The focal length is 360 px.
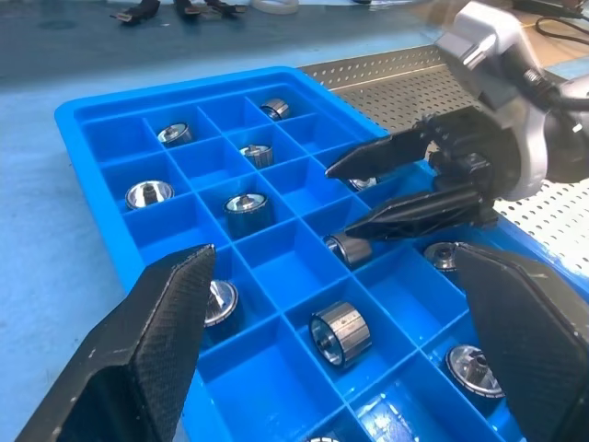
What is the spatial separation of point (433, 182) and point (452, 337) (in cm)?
9.8

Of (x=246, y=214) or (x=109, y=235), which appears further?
(x=246, y=214)

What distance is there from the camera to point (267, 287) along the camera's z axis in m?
0.24

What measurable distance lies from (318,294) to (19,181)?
271 mm

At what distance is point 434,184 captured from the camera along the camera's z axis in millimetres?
223

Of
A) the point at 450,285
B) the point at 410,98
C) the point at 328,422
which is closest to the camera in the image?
the point at 328,422

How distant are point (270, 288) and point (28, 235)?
18.4 cm

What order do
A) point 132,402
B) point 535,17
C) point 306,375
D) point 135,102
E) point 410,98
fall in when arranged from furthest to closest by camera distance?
point 535,17 > point 410,98 > point 135,102 > point 306,375 > point 132,402

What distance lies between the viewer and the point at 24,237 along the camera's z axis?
260 millimetres

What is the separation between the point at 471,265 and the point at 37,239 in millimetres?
287

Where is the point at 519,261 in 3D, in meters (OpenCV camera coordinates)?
(0.051, 0.009, 0.081)

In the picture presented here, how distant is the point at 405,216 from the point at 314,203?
10.9 centimetres

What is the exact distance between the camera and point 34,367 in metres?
0.20

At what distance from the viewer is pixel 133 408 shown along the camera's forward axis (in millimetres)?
62

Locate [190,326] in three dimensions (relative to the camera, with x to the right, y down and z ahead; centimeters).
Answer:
(-2.4, 2.5, 8.4)

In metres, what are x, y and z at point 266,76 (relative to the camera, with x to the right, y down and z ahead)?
(-0.030, -0.146, 0.364)

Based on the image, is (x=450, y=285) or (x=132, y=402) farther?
(x=450, y=285)

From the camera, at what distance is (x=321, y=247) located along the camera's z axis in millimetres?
238

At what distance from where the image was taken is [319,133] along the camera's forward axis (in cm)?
35.9

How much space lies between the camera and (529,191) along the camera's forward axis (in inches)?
8.36

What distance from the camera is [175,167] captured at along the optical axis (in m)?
0.27
